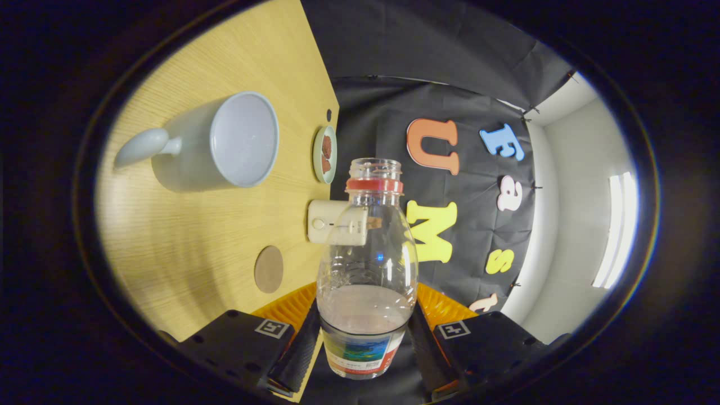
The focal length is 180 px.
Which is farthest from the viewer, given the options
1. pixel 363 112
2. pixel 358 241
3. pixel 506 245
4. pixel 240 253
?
pixel 506 245

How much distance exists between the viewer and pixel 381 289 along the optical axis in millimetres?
86

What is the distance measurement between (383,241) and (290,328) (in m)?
0.072

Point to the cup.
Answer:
(216, 143)

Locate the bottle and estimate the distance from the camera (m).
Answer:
[367,270], 0.088 m

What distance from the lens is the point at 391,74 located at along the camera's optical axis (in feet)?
2.274

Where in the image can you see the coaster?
(269, 269)

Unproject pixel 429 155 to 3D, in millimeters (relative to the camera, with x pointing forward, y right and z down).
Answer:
(844, 317, -306)

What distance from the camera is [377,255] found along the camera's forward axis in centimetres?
9.0

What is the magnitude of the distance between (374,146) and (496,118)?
0.924 meters

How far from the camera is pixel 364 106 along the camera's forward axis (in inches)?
31.44

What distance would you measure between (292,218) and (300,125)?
0.271m

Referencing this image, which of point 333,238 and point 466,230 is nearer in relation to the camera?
point 333,238

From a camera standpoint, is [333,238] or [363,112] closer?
[333,238]

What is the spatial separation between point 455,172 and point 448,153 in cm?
12.5

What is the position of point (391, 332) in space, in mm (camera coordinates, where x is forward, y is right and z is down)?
(83, 15, 81)

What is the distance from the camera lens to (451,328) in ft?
0.209

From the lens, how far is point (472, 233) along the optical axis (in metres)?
0.906

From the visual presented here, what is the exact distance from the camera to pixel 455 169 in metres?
0.864

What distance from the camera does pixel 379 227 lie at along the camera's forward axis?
0.094 meters

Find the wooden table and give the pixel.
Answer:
[197, 236]

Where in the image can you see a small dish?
[325, 154]
